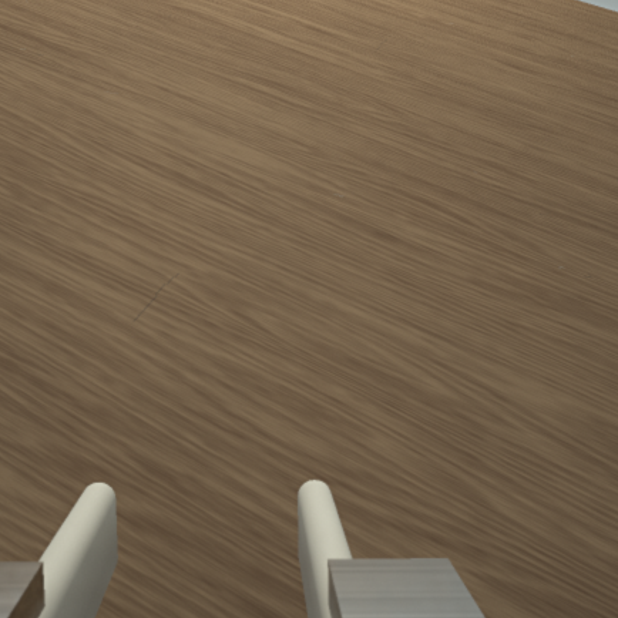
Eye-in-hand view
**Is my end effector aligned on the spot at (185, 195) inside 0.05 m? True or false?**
false

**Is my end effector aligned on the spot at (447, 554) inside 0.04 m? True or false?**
false

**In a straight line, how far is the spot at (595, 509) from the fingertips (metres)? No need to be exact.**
0.13 m

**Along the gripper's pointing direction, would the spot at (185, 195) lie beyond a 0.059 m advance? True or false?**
true

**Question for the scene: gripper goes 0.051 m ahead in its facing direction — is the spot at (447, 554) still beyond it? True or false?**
false

